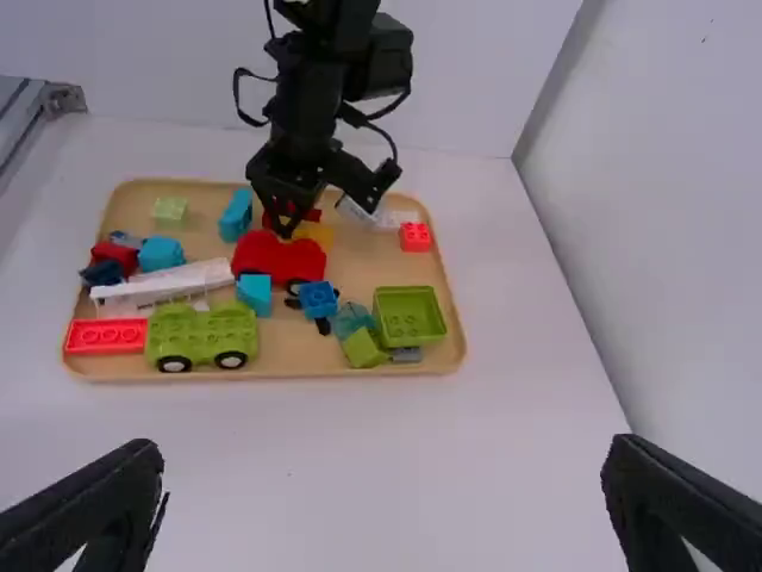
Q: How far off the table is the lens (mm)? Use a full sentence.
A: The lens's height over the table is 401 mm.
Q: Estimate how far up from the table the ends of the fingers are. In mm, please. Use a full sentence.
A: The fingertips are 308 mm off the table.
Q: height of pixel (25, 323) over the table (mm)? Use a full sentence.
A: Relative to the table, the height of pixel (25, 323) is 0 mm.
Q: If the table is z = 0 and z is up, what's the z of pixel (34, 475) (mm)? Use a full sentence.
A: Pixel (34, 475) is 0 mm above the table.
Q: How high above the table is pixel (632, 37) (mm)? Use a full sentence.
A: Pixel (632, 37) is 238 mm above the table.
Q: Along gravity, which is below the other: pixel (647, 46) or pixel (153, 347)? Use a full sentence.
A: The one that's lower is pixel (153, 347).
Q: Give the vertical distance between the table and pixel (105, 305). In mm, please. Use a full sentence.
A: Pixel (105, 305) is 22 mm above the table.
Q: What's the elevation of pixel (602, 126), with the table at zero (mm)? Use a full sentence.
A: Relative to the table, the height of pixel (602, 126) is 144 mm.
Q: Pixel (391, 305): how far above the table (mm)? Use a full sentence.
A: Measured up from the table, pixel (391, 305) is at 36 mm.
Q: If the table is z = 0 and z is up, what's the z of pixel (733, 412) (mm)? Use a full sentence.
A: Relative to the table, the height of pixel (733, 412) is 92 mm.
